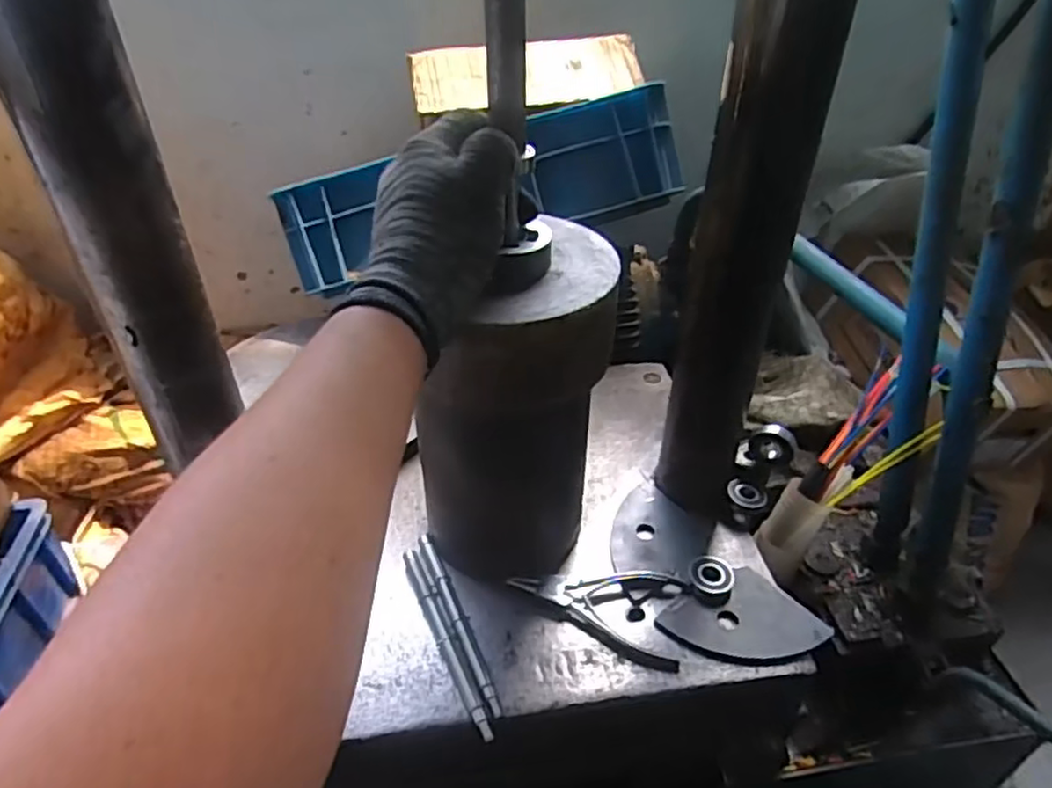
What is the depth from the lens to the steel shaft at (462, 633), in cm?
52.0
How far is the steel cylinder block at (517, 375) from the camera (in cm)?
50.7
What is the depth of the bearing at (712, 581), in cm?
54.1
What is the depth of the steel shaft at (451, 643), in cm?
50.5
